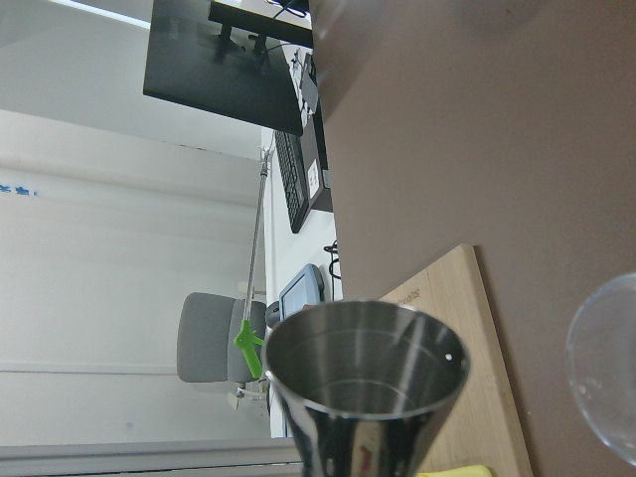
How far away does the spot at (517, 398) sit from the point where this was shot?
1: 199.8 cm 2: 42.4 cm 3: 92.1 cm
2

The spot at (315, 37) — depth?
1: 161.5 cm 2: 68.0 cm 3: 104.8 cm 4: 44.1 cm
3

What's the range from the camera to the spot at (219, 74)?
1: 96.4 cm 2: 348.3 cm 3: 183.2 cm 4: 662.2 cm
1

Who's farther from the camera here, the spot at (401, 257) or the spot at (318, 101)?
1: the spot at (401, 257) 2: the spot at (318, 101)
2

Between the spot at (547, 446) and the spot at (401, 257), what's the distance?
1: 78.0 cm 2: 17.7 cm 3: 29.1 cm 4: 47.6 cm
3

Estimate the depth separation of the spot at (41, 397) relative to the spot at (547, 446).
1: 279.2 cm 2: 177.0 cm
2

